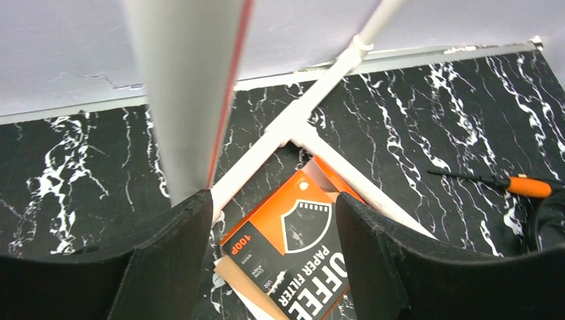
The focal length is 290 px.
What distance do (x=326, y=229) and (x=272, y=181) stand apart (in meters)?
0.105

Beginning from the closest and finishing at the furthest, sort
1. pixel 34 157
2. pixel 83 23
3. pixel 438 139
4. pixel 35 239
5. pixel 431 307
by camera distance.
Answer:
1. pixel 431 307
2. pixel 83 23
3. pixel 35 239
4. pixel 34 157
5. pixel 438 139

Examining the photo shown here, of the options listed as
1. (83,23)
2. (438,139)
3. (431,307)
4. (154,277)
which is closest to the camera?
(431,307)

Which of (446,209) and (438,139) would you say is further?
(438,139)

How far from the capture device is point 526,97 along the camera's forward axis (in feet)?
1.694

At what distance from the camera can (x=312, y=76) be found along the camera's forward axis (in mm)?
464

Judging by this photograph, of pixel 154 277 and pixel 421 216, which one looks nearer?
pixel 154 277

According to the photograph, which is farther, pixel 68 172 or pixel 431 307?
pixel 68 172

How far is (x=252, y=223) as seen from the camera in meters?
0.322

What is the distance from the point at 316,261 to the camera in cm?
32.1

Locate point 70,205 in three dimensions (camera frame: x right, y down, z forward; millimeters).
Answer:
(-255, 52, 350)

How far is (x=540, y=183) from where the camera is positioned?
1.416 feet

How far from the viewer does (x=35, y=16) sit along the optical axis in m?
0.266

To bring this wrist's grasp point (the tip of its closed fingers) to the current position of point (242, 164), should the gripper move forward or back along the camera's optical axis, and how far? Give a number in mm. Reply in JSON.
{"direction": "forward", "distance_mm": 202}

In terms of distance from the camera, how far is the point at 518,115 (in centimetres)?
50.0

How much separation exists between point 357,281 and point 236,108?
351 millimetres

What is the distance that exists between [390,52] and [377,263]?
0.484 m

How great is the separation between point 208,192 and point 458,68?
21.63 inches

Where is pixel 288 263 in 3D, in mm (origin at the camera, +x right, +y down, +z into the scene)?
(13, 109, 315)

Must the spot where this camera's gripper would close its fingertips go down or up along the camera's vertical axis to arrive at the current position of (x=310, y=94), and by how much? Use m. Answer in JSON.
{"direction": "up", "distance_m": 0.117}

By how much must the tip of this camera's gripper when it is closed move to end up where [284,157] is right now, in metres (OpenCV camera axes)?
(0.013, -0.025, 0.262)

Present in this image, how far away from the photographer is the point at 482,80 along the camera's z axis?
514 mm

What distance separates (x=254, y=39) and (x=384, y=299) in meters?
0.370

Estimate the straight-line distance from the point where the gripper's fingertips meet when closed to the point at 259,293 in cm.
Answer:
19.8

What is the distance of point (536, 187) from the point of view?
1.408ft

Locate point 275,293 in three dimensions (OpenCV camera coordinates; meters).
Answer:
(-0.002, 0.135, 0.299)
